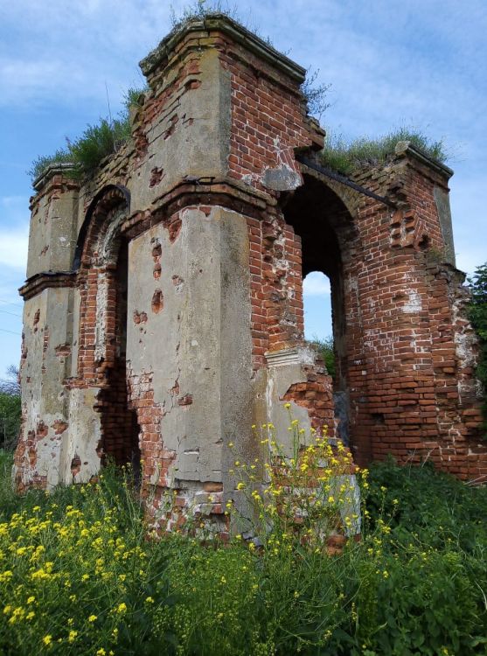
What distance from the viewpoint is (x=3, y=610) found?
6.43 feet

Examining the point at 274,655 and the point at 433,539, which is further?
the point at 433,539

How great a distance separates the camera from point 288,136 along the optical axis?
575 cm

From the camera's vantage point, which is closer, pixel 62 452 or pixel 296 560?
pixel 296 560

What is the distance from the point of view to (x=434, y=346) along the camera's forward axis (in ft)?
22.4

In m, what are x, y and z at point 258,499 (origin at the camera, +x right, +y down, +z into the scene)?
(0.10, 1.19, 3.36)

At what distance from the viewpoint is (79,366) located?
769cm

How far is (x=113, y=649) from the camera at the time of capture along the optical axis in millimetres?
2184

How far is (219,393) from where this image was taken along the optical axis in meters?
4.48

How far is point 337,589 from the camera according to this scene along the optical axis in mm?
2938

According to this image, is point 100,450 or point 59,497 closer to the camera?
point 59,497

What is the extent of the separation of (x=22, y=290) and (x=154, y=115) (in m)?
4.46

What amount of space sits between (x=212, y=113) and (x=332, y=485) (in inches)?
152

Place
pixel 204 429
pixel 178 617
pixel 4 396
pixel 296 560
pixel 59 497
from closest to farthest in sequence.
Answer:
pixel 178 617 < pixel 296 560 < pixel 204 429 < pixel 59 497 < pixel 4 396

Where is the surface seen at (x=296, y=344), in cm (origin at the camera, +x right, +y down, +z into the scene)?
(52, 16, 475)

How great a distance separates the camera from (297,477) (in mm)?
3848

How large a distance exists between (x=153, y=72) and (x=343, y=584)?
19.4 ft

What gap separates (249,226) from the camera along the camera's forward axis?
5.09 m

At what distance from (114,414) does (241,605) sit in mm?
5516

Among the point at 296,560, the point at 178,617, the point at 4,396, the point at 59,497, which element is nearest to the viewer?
the point at 178,617

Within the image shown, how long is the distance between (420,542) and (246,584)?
1.80 m

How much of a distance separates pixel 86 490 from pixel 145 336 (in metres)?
2.19

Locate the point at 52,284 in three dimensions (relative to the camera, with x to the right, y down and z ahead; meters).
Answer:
(-3.20, -0.73, 8.13)
